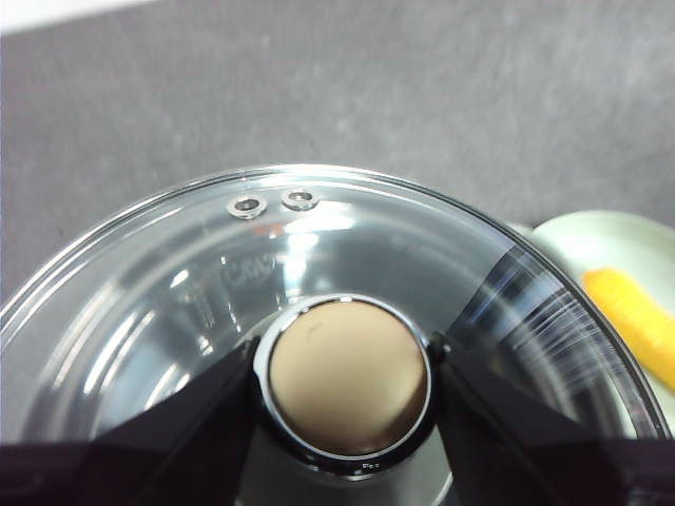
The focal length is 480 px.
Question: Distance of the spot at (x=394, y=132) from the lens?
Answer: approx. 48.9 centimetres

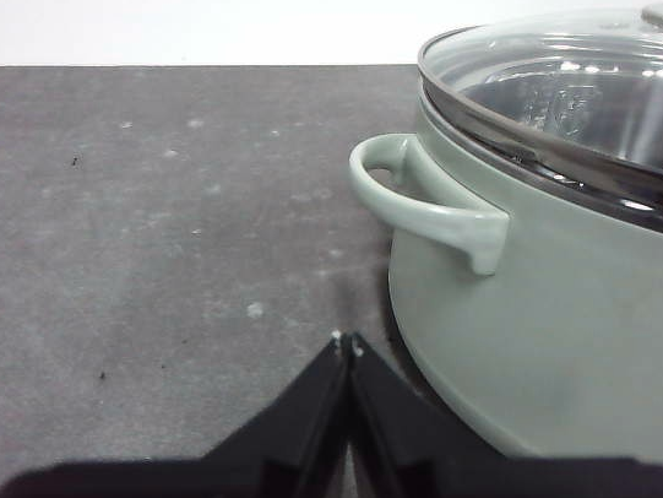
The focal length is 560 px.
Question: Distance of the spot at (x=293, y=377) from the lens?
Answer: approx. 28.3 centimetres

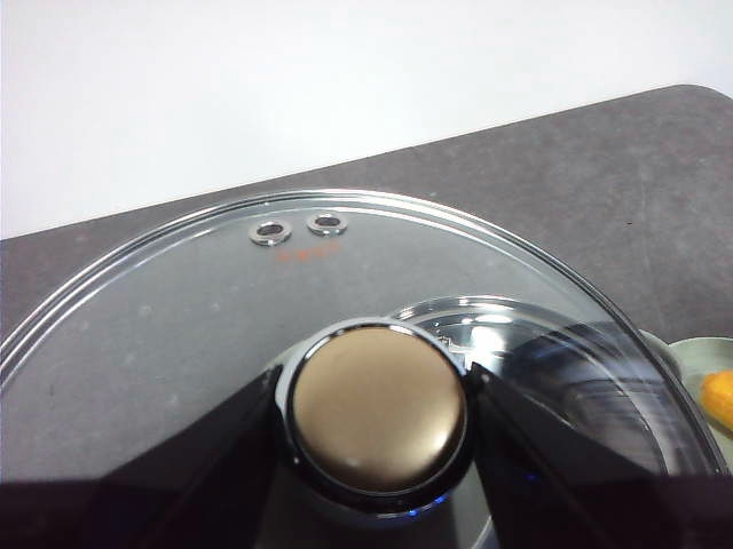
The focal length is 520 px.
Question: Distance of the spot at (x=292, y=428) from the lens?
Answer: approx. 10.3 centimetres

